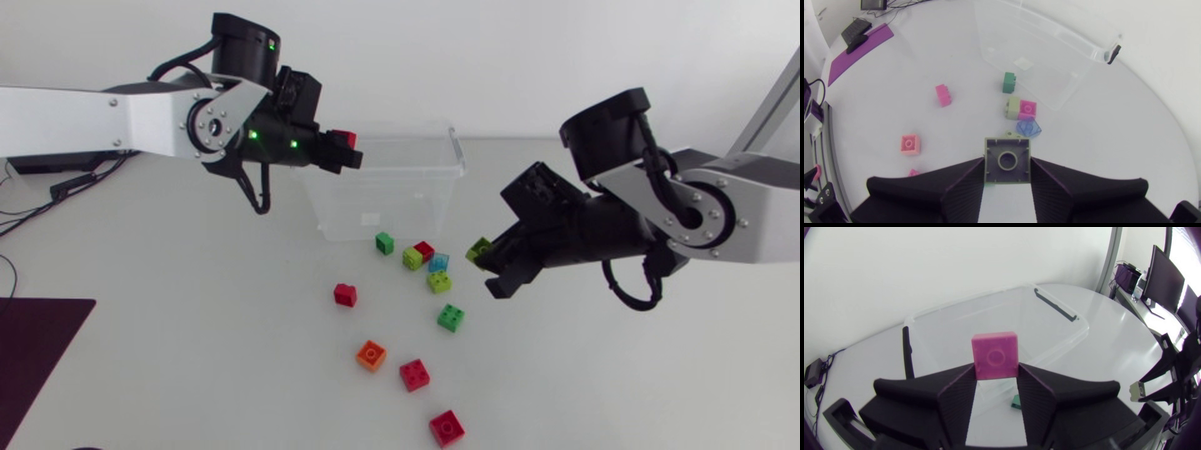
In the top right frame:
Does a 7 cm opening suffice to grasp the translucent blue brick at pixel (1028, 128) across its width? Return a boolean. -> True
